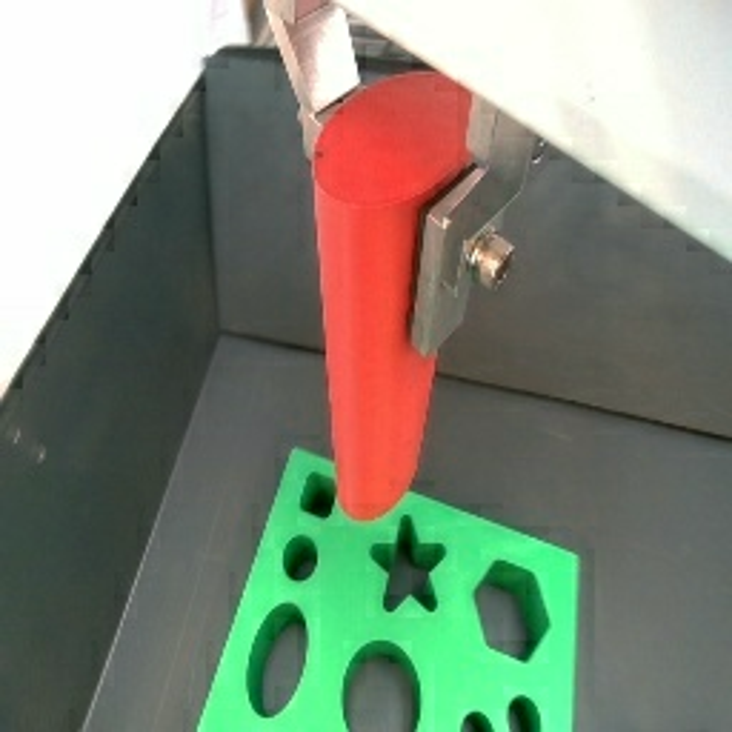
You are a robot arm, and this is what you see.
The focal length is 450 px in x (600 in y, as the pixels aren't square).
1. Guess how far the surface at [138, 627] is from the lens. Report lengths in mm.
364 mm
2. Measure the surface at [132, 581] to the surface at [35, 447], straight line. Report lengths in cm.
12.4 cm
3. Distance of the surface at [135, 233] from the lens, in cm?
38.0 cm
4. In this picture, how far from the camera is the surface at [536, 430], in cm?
43.1 cm
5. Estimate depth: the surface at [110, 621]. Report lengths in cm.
35.9 cm
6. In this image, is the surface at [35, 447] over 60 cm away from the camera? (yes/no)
no
